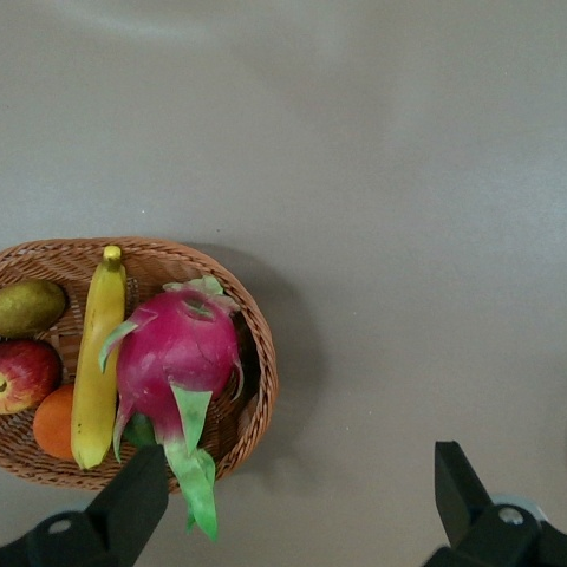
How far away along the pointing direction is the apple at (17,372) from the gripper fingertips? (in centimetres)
27.2 centimetres

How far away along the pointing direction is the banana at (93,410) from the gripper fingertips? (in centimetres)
23.5 centimetres

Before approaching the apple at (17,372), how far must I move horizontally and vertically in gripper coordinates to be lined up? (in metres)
0.291 metres to the left, then 0.056 metres down

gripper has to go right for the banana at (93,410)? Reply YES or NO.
NO

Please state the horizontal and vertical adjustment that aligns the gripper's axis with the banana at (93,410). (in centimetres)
19.8 centimetres to the left, then 7.9 centimetres down

